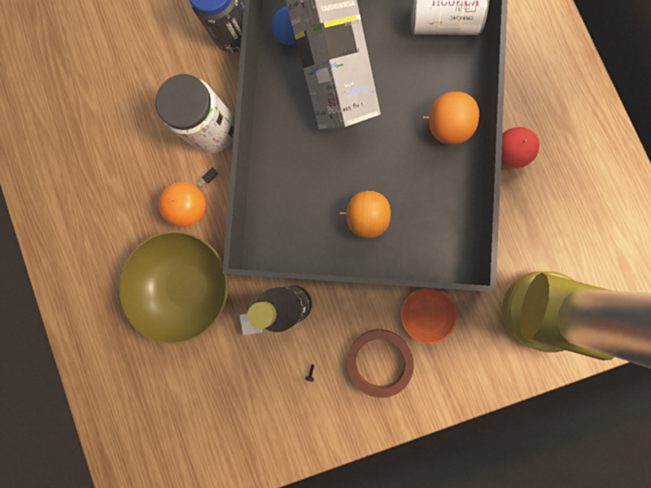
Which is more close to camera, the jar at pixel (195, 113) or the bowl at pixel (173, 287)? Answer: the jar
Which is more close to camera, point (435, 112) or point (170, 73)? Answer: point (435, 112)
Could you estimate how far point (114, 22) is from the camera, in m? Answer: 0.818 m
